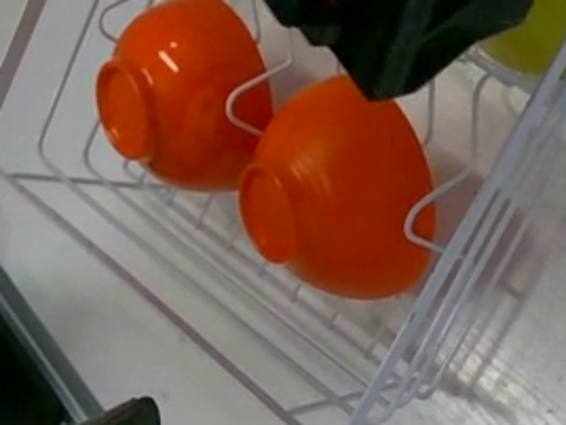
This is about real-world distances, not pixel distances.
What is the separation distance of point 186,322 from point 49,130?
0.679 feet

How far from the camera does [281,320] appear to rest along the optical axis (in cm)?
50.9

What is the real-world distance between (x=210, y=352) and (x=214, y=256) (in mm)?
61

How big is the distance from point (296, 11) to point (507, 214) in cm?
19.7

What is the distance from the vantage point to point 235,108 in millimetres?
455

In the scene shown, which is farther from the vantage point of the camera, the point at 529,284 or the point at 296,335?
the point at 296,335

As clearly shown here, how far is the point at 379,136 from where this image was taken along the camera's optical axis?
377 mm

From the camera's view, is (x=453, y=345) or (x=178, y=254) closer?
(x=453, y=345)

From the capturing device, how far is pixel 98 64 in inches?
25.42

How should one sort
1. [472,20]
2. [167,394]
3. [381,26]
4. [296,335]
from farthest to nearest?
[167,394]
[296,335]
[472,20]
[381,26]

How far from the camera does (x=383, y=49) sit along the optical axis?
267 mm

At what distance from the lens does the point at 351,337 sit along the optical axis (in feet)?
1.56

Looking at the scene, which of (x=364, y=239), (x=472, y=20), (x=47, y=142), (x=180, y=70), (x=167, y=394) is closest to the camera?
(x=472, y=20)

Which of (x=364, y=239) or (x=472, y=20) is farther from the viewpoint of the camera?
(x=364, y=239)

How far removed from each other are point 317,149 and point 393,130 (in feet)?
0.12

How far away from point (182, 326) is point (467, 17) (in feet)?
1.06

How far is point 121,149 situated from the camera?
0.48 meters

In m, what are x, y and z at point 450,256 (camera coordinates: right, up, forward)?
(0.067, -0.017, 0.327)

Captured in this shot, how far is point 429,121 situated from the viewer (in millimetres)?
469

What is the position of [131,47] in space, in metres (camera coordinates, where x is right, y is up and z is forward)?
(-0.078, 0.086, 0.473)

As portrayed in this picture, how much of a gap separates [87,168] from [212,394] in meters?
0.20

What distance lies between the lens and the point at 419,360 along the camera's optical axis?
16.06 inches

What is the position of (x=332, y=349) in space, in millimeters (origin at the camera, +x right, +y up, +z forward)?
(29, -80, 483)
